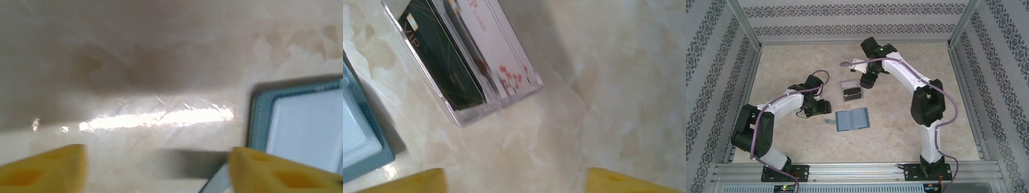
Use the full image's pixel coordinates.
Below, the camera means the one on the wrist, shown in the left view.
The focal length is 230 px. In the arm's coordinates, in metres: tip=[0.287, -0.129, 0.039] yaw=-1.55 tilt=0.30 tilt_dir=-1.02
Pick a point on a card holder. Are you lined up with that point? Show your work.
Card holder: pixel (300, 130)
Going straight down, the gripper lands at: (144, 124)
Offset right in the image ≈ 0.095 m
Offset up in the image ≈ -0.012 m
Image right, in the arm's axes = (cos(yaw), sin(yaw)) = (cos(-1.55), sin(-1.55)) = (0.021, -1.000)
Image up, in the arm's axes = (-sin(yaw), cos(yaw)) = (1.000, 0.021)
Move = offset right · image right + offset up · image up = 0.095 · (0.021, -1.000) + (-0.012) · (1.000, 0.021) = (-0.010, -0.095) m
Goal = tip + move = (0.287, -0.129) + (-0.010, -0.095) = (0.277, -0.224) m
Distance to move = √((-0.010)² + (-0.095)²) = 0.096 m
Lined up (within 0.02 m)? 0.096 ≥ 0.02, so no
